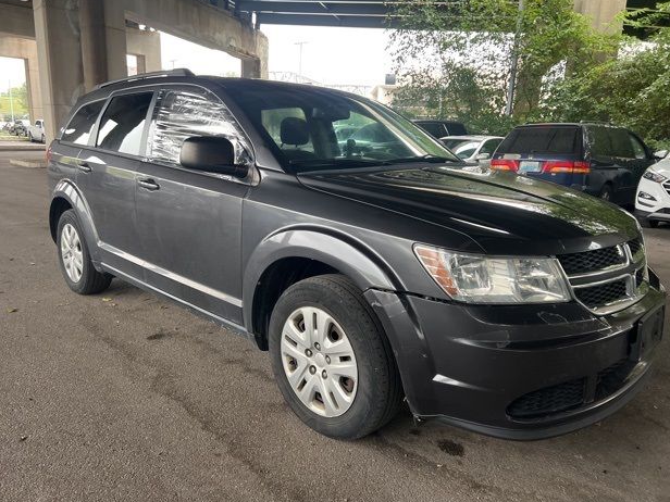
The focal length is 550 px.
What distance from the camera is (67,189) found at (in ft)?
14.9

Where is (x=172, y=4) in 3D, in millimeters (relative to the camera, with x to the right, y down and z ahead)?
(-6517, -9868, 22176)

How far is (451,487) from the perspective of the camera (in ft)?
7.70

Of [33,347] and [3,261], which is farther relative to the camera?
[3,261]

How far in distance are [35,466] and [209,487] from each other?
0.79 meters

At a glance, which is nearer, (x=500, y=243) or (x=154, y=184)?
(x=500, y=243)

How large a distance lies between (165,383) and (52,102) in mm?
16944

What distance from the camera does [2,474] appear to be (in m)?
2.34

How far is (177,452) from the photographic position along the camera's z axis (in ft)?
8.34

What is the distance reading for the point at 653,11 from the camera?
14.4 metres

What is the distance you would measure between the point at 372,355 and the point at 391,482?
55 cm

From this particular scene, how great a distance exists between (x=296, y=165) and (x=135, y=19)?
20.7 meters

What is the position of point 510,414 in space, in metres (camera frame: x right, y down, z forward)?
(0.69, 0.65, 2.19)

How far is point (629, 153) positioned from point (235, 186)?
8.83 meters

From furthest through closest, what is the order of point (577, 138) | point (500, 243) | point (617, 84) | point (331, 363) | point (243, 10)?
1. point (243, 10)
2. point (617, 84)
3. point (577, 138)
4. point (331, 363)
5. point (500, 243)

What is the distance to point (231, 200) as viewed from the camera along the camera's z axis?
9.84 feet

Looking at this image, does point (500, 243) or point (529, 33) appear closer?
point (500, 243)

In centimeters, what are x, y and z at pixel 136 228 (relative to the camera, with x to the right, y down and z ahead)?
(-133, -15, 371)

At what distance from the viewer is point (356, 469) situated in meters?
2.44

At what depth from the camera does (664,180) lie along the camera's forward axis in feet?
26.2

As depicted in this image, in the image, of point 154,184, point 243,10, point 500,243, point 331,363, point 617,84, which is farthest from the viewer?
point 243,10

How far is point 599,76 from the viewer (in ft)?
48.8

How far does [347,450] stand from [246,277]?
3.32 ft
